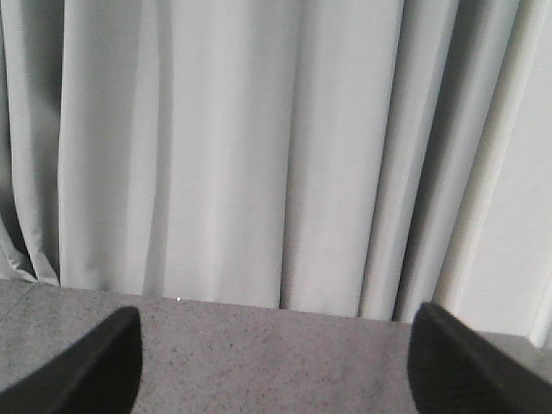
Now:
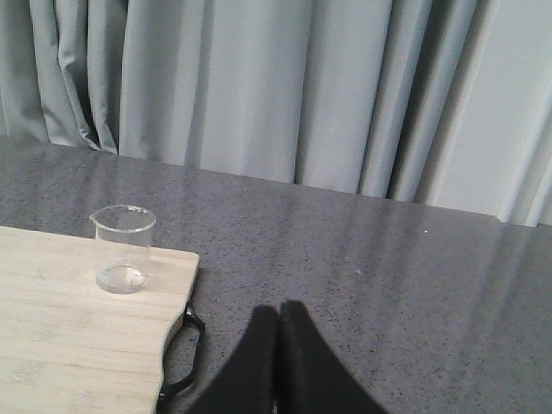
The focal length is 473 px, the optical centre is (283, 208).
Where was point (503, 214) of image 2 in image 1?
[536, 336]
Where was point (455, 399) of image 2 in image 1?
out of view
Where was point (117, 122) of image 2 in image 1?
[56, 248]
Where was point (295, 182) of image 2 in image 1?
[281, 306]
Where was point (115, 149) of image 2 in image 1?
[56, 280]
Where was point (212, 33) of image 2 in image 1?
[170, 135]
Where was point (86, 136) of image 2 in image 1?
[18, 267]
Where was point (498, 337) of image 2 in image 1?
out of view
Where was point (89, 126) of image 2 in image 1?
[22, 254]
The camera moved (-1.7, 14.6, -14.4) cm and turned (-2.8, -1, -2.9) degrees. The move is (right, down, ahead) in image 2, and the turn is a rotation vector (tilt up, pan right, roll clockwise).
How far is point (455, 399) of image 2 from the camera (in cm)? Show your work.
Match in image 1: out of view, so can't triangulate
Estimated depth ≈ 37.4 cm
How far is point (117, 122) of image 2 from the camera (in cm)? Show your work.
Match in image 1: (56, 248)
Lens distortion: small
With the camera's turn undone = (56, 248) rotated by (2.8, 1, 2.9) degrees = (65, 213)
Disparity in y = 213 − 122 = 91 px
Pixels from centre = 213 − 208 = 5 px
Depth = (focal length × move down − pixels from centre × move ahead) ÷ disparity = (473 × 14.6 − 5 × (-14.4)) ÷ 91 = (6905.8 − (-72)) ÷ 91 = 6977.8 ÷ 91 = 76.7 cm
